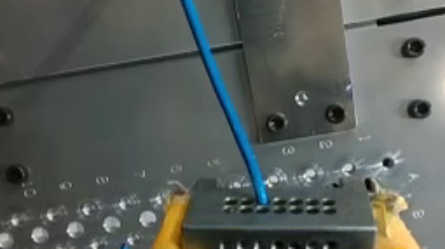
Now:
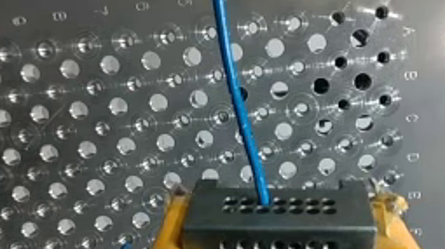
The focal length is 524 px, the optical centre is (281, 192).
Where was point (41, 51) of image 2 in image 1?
[85, 210]
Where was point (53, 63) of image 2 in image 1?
[96, 220]
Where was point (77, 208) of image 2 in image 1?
out of view
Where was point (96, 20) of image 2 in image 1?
[135, 182]
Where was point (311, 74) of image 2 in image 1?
hidden
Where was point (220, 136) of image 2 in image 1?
out of view
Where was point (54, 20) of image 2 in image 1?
[97, 183]
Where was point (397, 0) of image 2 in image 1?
[403, 153]
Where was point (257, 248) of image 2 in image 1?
moved
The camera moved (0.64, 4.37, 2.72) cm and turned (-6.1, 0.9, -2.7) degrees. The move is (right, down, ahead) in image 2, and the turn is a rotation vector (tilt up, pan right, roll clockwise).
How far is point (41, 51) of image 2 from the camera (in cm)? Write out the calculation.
In image 1: (85, 210)
Lens distortion: small
Corrected for the turn = (85, 210) rotated by (6.1, -0.9, 2.7) degrees = (76, 145)
Disparity in y = 145 - 51 = 94 px
Pixels from centre = 145 - 192 = -47 px
Depth = (focal length * move down - pixels from centre * move ahead) / disparity = (524 * 4.37 - (-47) * 2.72) / 94 = (2289.88 - (-127.84)) / 94 = 2417.72 / 94 = 25.7 cm
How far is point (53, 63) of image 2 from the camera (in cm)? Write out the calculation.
In image 1: (96, 220)
Lens distortion: small
Corrected for the turn = (96, 220) rotated by (6.1, -0.9, 2.7) degrees = (87, 155)
Disparity in y = 155 - 63 = 92 px
Pixels from centre = 155 - 192 = -37 px
Depth = (focal length * move down - pixels from centre * move ahead) / disparity = (524 * 4.37 - (-37) * 2.72) / 92 = (2289.88 - (-100.64)) / 92 = 2390.52 / 92 = 26.0 cm
